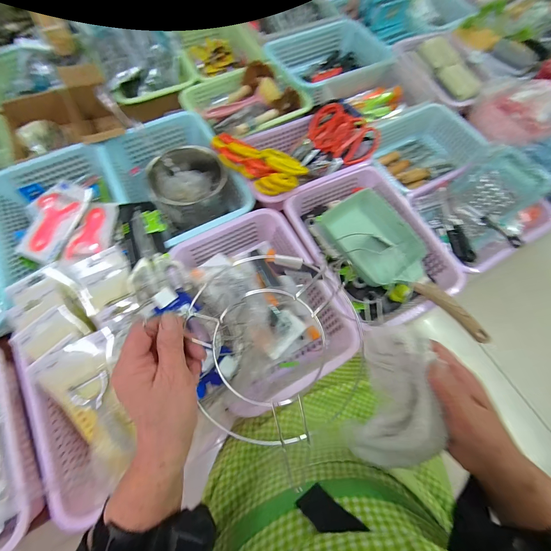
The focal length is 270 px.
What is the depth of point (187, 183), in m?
0.532
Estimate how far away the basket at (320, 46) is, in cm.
82.4
